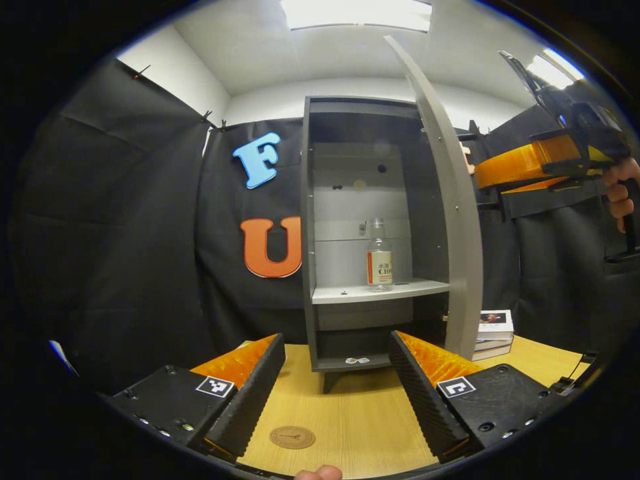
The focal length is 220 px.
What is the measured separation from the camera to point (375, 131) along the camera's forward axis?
0.629 metres

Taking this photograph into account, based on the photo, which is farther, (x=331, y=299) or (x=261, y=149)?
(x=261, y=149)

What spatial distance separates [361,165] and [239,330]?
39.13 inches

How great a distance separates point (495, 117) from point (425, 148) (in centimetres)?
155.1

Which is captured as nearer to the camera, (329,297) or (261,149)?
(329,297)

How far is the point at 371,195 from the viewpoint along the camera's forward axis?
2.377 feet

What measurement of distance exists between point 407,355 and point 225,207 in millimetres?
1017

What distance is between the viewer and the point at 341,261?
27.84 inches

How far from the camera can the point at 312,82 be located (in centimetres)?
140.9

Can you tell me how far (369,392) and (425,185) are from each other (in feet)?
2.249

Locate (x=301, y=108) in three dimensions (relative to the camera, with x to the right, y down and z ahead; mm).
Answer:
(-183, -1174, 1385)

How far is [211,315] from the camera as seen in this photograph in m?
0.889

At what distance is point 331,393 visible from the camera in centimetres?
43.9

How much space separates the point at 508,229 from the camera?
35.64 inches

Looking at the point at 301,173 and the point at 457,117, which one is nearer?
the point at 301,173

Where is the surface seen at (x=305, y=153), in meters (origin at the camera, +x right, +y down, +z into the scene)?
(-0.039, -0.235, 0.475)

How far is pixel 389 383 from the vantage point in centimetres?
44.8
